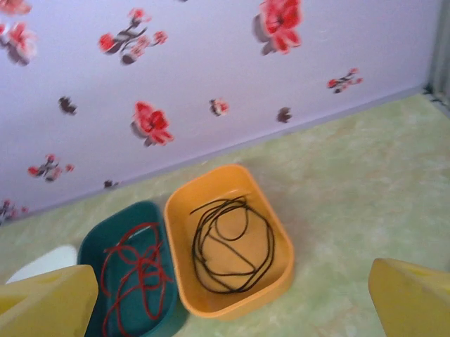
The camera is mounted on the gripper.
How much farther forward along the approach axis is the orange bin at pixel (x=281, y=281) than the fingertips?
17.3 cm
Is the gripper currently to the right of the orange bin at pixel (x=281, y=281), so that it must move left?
no
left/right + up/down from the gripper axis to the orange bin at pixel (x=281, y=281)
6.4 cm to the right, 18.9 cm down
